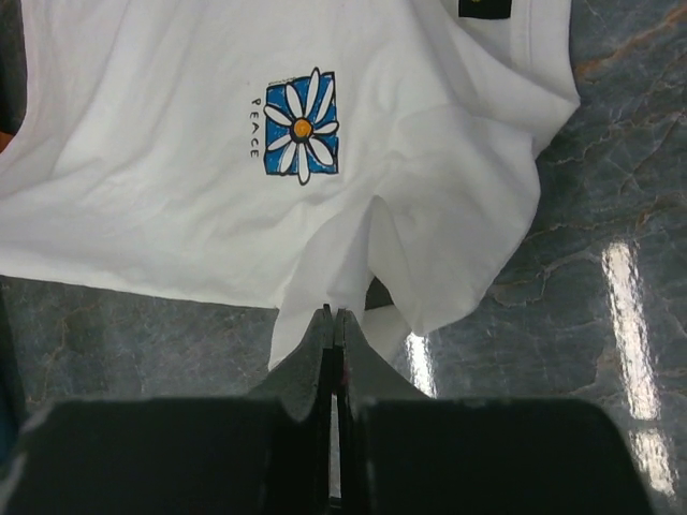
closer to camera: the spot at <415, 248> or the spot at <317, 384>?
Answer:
the spot at <317, 384>
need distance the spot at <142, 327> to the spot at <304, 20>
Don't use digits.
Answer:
thirty-four centimetres
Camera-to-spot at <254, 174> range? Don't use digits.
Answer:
thirty-five centimetres
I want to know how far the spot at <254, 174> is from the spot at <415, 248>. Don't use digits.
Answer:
seventeen centimetres
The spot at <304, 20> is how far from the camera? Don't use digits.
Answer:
thirty-two centimetres
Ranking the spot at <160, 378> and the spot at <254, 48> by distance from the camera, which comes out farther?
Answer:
the spot at <160, 378>
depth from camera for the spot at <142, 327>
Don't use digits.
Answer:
forty-five centimetres
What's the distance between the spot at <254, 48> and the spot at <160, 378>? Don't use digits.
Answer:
thirty-four centimetres
